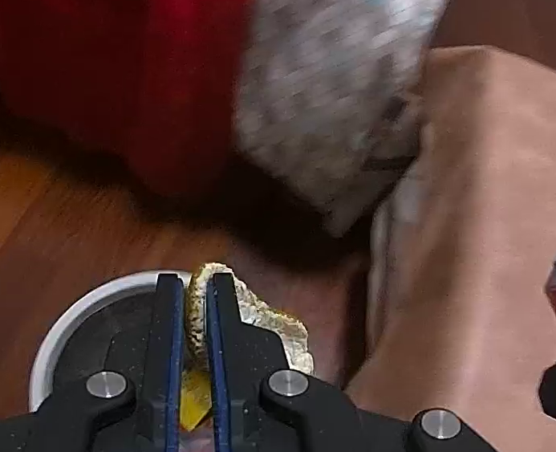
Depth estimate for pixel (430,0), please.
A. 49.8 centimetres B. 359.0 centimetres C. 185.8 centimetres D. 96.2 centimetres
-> A
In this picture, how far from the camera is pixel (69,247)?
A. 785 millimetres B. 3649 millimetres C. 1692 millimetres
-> A
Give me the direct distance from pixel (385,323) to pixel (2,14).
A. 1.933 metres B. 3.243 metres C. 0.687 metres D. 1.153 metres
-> C
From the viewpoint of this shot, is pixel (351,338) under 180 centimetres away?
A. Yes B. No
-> A
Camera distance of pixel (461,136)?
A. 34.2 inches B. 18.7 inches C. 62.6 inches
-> B
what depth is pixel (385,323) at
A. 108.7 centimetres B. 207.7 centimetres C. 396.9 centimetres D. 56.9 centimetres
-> D
